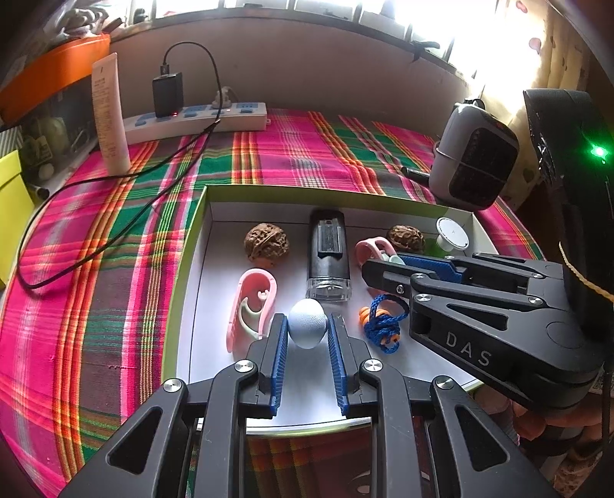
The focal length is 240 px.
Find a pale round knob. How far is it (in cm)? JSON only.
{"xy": [307, 324], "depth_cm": 11.0}
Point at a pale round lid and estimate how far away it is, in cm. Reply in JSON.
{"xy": [448, 229], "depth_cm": 16.7}
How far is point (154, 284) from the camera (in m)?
0.134
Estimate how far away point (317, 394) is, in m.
0.111
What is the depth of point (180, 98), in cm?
25.7
